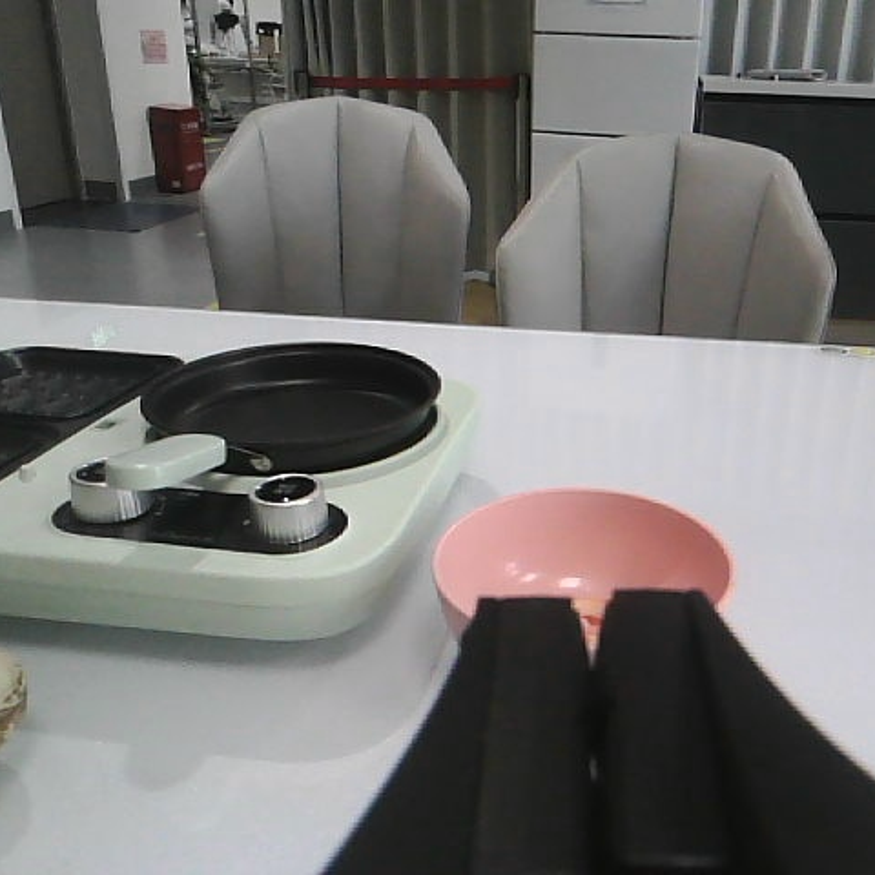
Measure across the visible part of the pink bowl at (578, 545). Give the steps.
Real size ~ 12.9 cm
Edges: (434, 557), (731, 573)
Size in the image = sqrt((731 - 434)**2 + (573 - 557)**2) = 297 px
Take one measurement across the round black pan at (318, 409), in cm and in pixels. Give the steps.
Real size ~ 15.5 cm
Edges: (141, 408), (432, 408)
Size in the image = 432 - 141 = 291 px
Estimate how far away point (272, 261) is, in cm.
172.5
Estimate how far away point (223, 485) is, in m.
0.440
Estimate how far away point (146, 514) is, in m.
0.409
